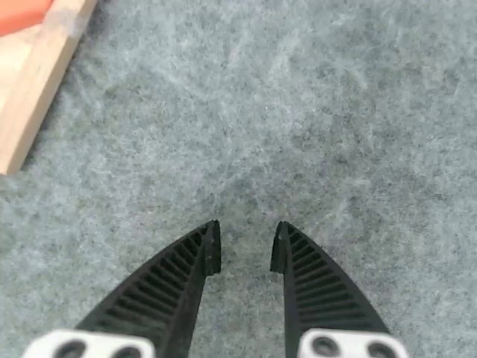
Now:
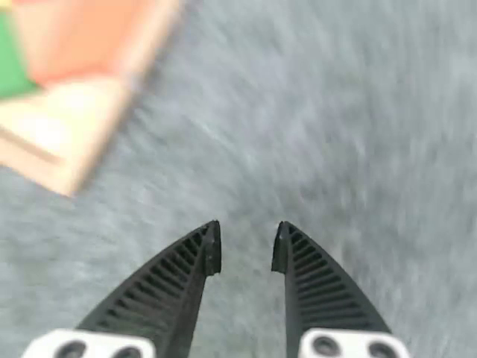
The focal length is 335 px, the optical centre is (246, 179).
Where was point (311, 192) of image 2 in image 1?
[304, 143]
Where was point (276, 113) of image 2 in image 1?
[255, 50]
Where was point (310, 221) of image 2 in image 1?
[306, 179]
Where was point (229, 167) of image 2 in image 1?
[203, 122]
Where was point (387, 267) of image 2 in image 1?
[401, 224]
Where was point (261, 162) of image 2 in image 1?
[242, 112]
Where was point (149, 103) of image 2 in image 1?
[95, 50]
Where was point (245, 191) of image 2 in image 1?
[225, 149]
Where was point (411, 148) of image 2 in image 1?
[423, 80]
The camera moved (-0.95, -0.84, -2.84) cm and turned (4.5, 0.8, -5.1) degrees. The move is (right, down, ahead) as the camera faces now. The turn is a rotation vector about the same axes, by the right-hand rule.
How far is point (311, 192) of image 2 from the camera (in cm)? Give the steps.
In image 1: (304, 143)
Lens distortion: small
With the camera's turn undone = (304, 143) rotated by (-4.5, -0.8, 5.1) degrees = (301, 175)
Parallax in y = 175 - 192 = -17 px
Pixels from centre = 175 - 179 = -4 px
Depth = (focal length * move down - pixels from centre * move ahead) / parallax = (335 * (-0.84) - (-4) * (-2.84)) / (-17) = (-281.4 - 11.36) / (-17) = -292.76 / (-17) = 17.2 cm
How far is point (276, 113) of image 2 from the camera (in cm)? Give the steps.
In image 1: (255, 50)
Lens distortion: small
With the camera's turn undone = (255, 50) rotated by (-4.5, -0.8, 5.1) degrees = (260, 80)
Parallax in y = 80 - 113 = -33 px
Pixels from centre = 80 - 179 = -99 px
Depth = (focal length * move down - pixels from centre * move ahead) / parallax = (335 * (-0.84) - (-99) * (-2.84)) / (-33) = (-281.4 - 281.16) / (-33) = -562.56 / (-33) = 17.0 cm
